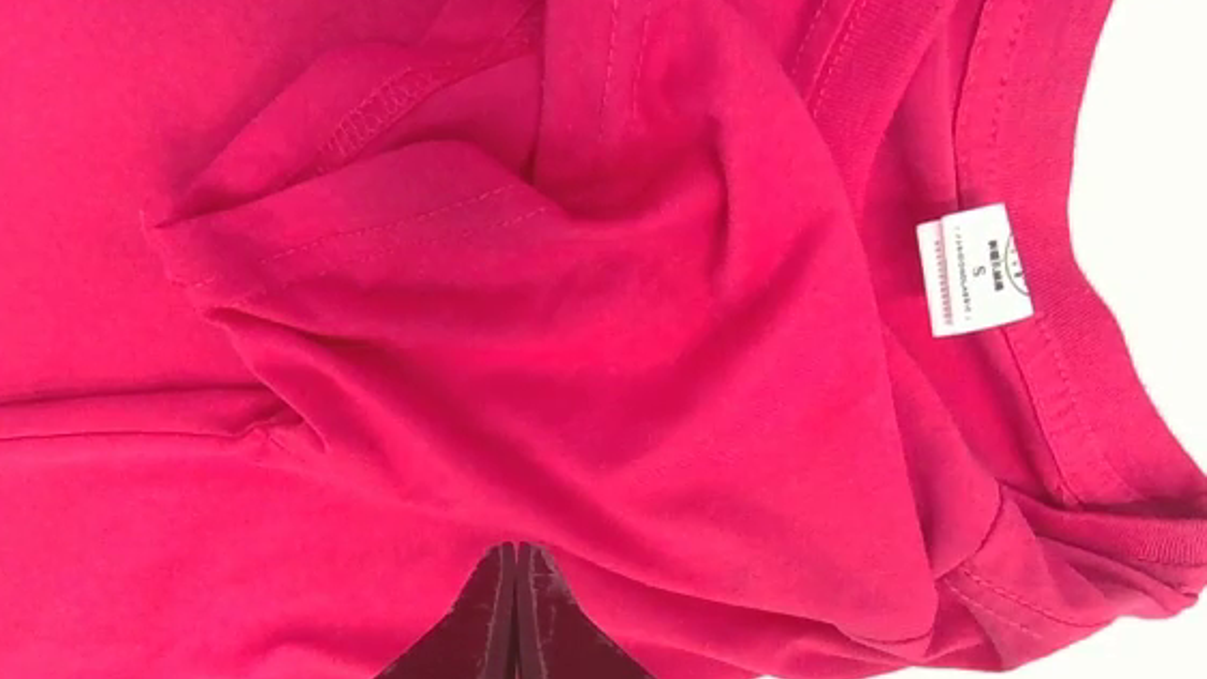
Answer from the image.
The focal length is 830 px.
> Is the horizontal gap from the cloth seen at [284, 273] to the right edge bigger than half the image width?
Yes
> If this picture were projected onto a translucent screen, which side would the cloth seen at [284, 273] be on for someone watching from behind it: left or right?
Right
